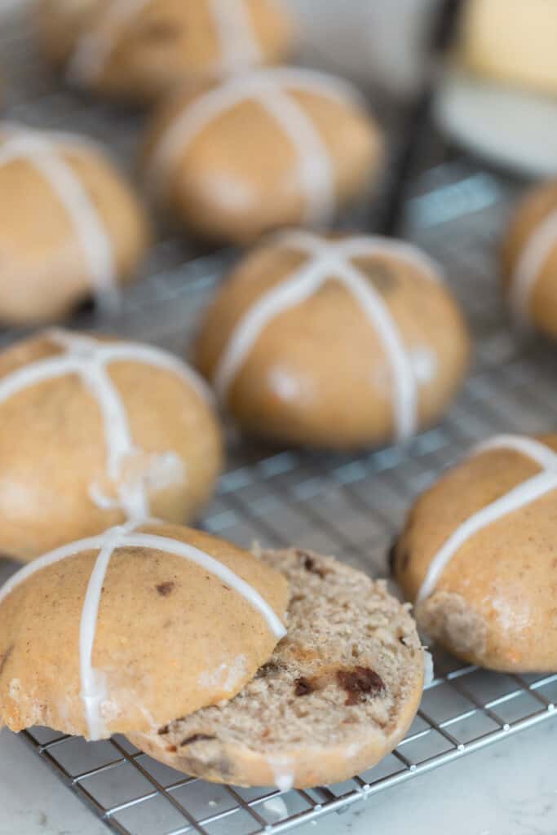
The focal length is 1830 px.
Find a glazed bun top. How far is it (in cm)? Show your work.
Position in the image: (333, 341)
Edges: (198, 338), (468, 343)
Size in the image = √((468 - 198)² + (343 - 338)²) = 270 px
Real size ≈ 7.3 cm
Distance = focal length · real size / size in the image = 1830 · 7.3 / 270 = 49.5 cm
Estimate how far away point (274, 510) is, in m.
0.480
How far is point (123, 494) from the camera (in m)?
0.443
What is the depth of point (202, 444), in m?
0.461
